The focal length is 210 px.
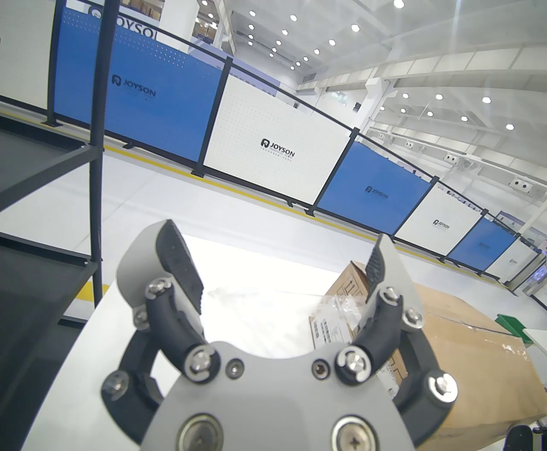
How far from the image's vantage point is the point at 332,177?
8.272 ft

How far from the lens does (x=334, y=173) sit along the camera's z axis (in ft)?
8.202

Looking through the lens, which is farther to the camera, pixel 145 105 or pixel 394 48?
pixel 394 48

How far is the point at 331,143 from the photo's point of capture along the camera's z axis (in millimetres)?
2296

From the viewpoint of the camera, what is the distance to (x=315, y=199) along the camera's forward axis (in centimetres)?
266.5

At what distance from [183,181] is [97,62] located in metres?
1.826

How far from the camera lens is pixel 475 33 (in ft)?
11.327

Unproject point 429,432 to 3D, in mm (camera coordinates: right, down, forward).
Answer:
(44, 60, 52)

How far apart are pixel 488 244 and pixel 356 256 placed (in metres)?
2.950

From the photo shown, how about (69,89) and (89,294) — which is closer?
(89,294)

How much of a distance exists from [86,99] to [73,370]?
257.5 centimetres

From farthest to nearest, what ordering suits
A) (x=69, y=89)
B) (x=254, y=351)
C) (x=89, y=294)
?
(x=69, y=89) → (x=89, y=294) → (x=254, y=351)

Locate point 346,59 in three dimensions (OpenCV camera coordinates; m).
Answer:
(1.961, -4.888, 5.784)

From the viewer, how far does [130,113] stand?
1911 mm

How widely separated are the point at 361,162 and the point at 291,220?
1106mm

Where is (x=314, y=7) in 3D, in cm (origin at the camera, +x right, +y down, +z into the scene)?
(84.0, -525.4, 457.2)

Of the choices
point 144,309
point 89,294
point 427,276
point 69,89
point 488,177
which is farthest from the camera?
point 488,177

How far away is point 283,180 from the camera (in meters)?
2.476

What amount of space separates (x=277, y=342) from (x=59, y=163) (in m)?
0.487

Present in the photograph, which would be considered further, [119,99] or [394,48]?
[394,48]

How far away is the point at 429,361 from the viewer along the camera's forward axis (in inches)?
2.77

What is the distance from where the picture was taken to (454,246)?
3.314 meters
